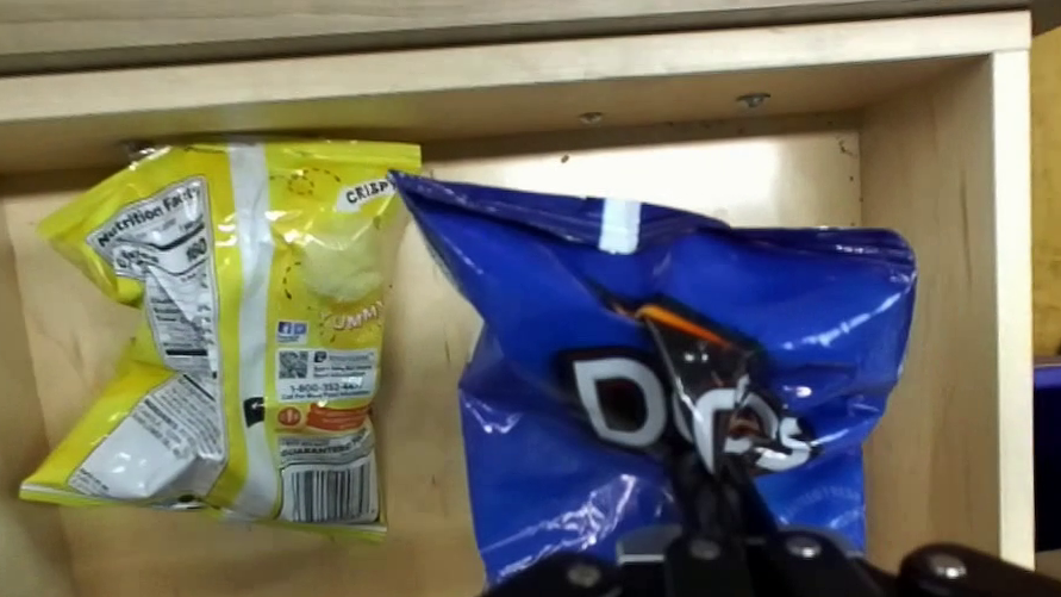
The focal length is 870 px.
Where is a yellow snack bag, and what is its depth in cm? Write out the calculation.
Position in the image: (230, 237)
Edges: (201, 506), (236, 143)
Size in pixels = √((236 − 201)² + (506 − 143)²) = 365 px
Real size ≈ 12.7 cm
Distance from the camera = focal length × real size ÷ size in pixels = 870 × 12.7 ÷ 365 = 30.3 cm
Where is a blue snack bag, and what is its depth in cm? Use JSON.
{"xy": [605, 281], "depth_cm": 15.9}
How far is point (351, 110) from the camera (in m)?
0.28
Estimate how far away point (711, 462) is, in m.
0.16
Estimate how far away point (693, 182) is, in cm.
35.0
